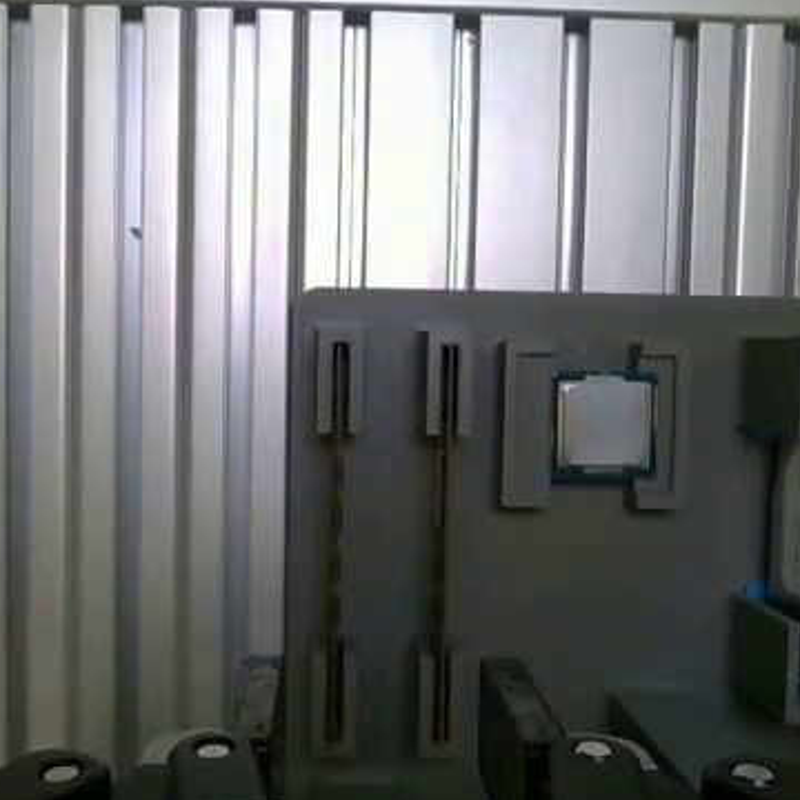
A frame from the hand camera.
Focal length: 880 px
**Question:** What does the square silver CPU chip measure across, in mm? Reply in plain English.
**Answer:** Best guess: 34 mm.

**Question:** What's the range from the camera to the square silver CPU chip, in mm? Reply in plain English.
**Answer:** Depth: 300 mm.

